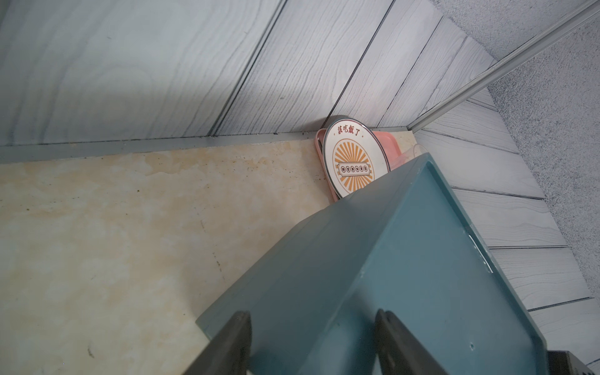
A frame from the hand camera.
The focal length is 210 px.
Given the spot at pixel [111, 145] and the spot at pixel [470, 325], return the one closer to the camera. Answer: The spot at pixel [470, 325] is nearer the lens.
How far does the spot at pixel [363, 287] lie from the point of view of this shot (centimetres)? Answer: Maybe 9.5 centimeters.
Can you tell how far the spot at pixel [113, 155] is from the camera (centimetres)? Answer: Depth: 23.9 centimeters.
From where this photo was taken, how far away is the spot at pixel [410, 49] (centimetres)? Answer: About 36.0 centimeters from the camera.
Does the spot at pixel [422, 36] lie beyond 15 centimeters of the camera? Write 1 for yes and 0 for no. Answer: 1
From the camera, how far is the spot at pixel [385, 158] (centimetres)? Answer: Looks like 48.5 centimeters.
